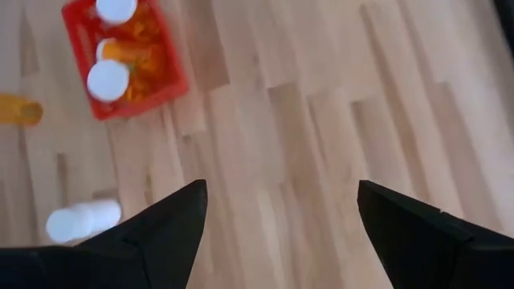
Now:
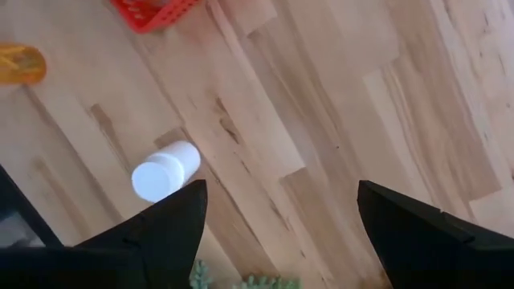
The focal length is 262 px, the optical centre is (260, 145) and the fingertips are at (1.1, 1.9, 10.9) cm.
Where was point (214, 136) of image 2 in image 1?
[135, 202]
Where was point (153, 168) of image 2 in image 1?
[68, 217]
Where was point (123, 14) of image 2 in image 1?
[93, 106]
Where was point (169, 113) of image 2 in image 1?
[111, 176]
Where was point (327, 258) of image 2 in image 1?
out of view
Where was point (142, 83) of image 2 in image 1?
[101, 148]
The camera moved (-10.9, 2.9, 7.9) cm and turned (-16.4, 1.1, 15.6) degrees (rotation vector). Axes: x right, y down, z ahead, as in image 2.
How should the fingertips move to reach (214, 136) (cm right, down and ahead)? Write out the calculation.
Match in image 1: (135, 202)
Lens distortion: small
Without the rotation = (135, 202) rotated by (16.4, -1.1, -15.6) degrees = (143, 158)
Shift in x = 143 - 214 = -71 px
Pixels from centre = 143 - 260 = -117 px
Depth = (focal length * move right - pixels from centre * move ahead) / shift = (262 * (-10.9) - (-117) * 7.9) / (-71) = (-2855.8 - (-924.3)) / (-71) = -1931.5 / (-71) = 27.2 cm
Right of the camera = (x - centre x) * depth / focal length = (214 - 260) * 27.2 / 262 = -4.8 cm
Down from the camera = (y - centre y) * depth / focal length = (136 - 145) * 27.2 / 262 = -0.9 cm
From the fingertips = (right, down, depth) - fingertips = (-4.8, -0.9, 27.2) - (1.1, 1.9, 10.9) = (-5.9, -2.8, 16.3) cm
Is that point where the fingertips would close? no
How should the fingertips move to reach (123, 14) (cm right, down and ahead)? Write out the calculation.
Match in image 1: (93, 106)
Lens distortion: small
Without the rotation = (93, 106) rotated by (16.4, -1.1, -15.6) degrees = (60, 77)
Shift in x = 60 - 123 = -63 px
Pixels from centre = 60 - 260 = -200 px
Depth = (focal length * move right - pixels from centre * move ahead) / shift = (262 * (-10.9) - (-200) * 7.9) / (-63) = (-2855.8 - (-1580)) / (-63) = -1275.8 / (-63) = 20.3 cm
Right of the camera: about -10.8 cm
Down from the camera: about -10.3 cm
From the fingertips = (right, down, depth) - fingertips = (-10.8, -10.3, 20.3) - (1.1, 1.9, 10.9) = (-11.9, -12.2, 9.4) cm
Is that point where the fingertips would close? no
